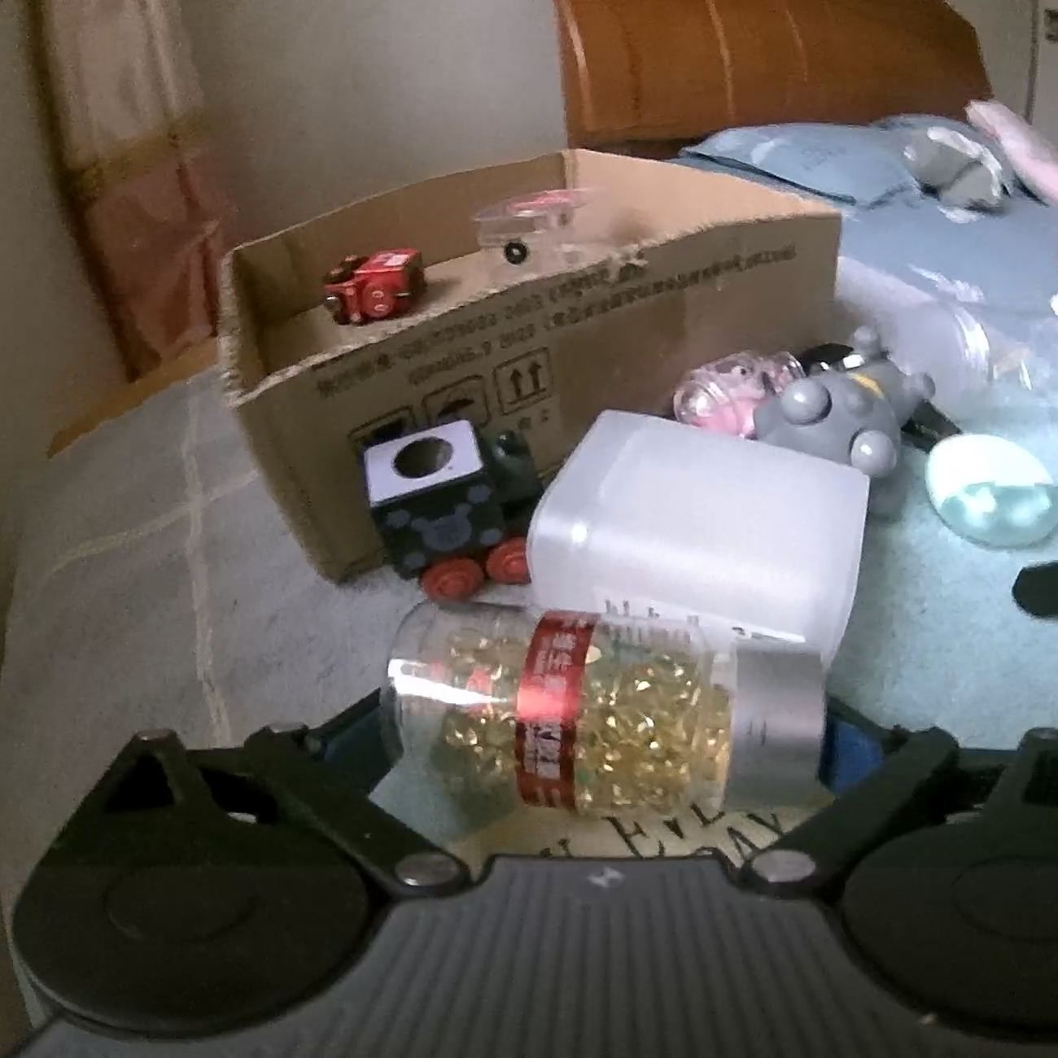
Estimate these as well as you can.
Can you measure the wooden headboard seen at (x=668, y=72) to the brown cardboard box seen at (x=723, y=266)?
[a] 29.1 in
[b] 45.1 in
b

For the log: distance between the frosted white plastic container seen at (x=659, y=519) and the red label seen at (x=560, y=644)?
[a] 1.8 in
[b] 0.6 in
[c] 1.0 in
a

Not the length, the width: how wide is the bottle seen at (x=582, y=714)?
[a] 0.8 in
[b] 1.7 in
b

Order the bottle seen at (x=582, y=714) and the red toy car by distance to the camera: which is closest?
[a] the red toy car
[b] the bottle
b

